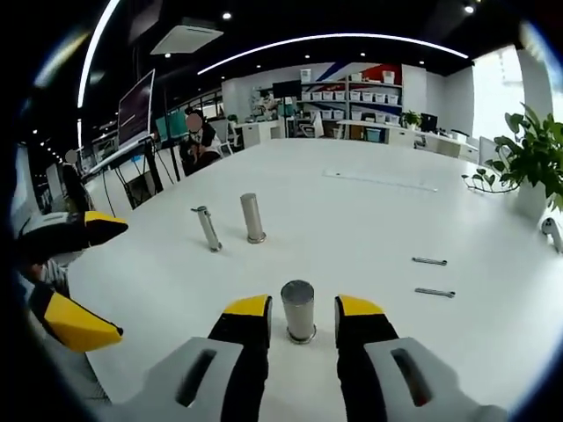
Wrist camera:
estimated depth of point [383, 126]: 2476 millimetres
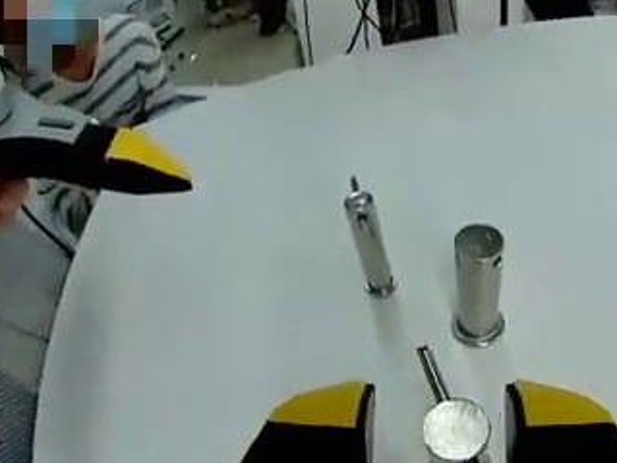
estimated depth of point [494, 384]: 165 millimetres
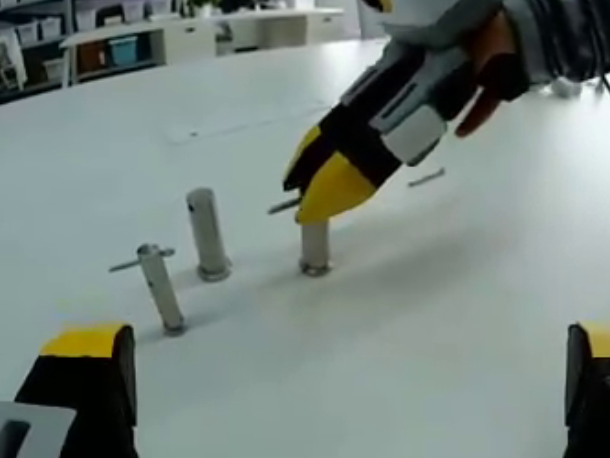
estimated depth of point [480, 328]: 222 millimetres
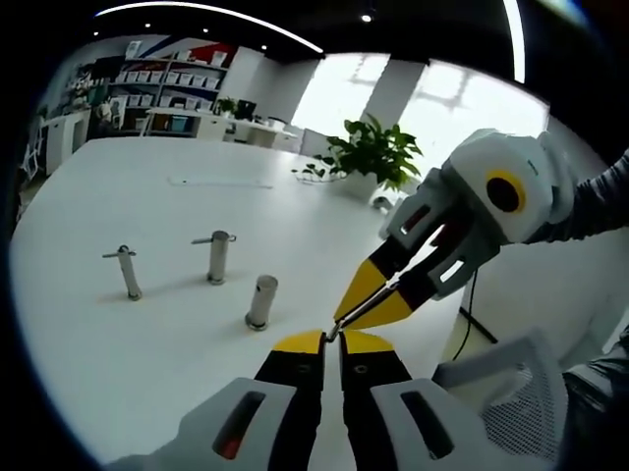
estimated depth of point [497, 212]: 92 millimetres
